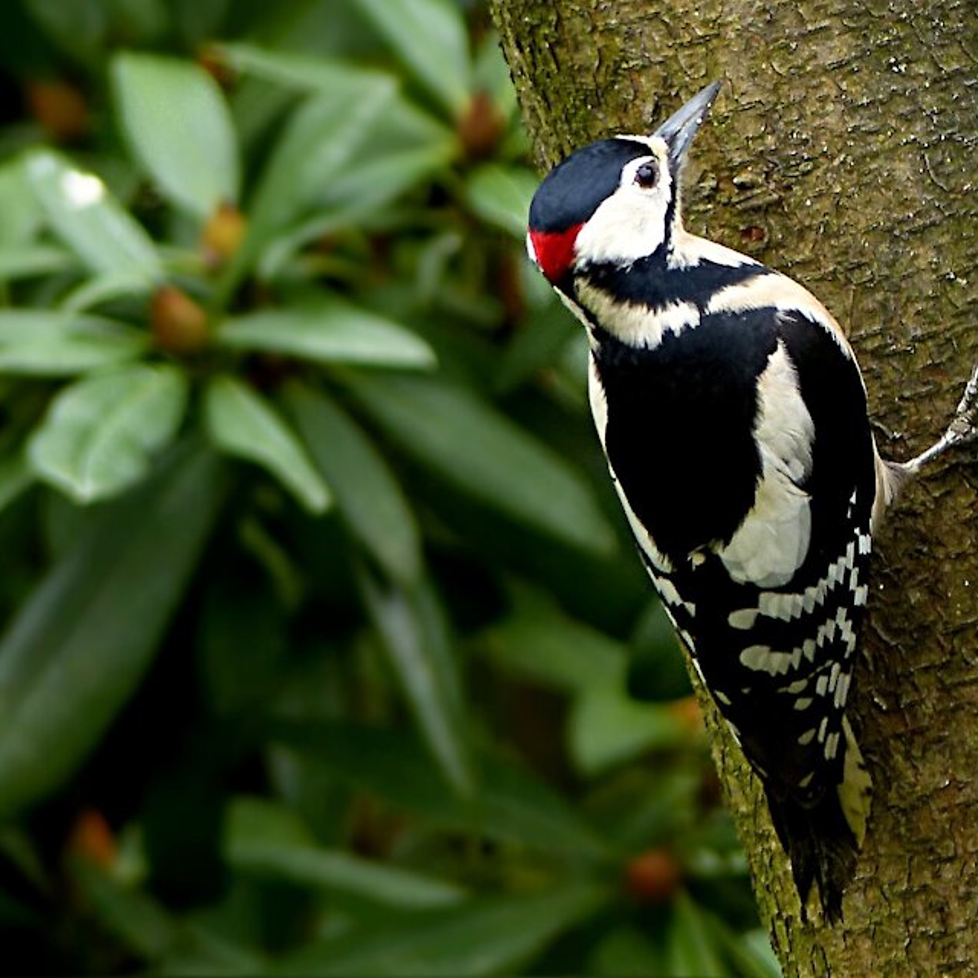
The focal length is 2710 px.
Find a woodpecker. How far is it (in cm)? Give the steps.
Location: (738, 469)
Edges: (627, 135), (838, 916)
Size in the image = sqrt((838 - 627)**2 + (916 - 135)**2) = 809 px
Real size ~ 19.4 cm
Distance from the camera = focal length * real size / size in the image = 2710 * 19.4 / 809 = 65.0 cm
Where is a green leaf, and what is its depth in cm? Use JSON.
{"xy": [74, 648], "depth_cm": 86.9}
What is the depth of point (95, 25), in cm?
94.6
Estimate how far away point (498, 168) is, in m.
0.89
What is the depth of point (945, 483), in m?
0.62
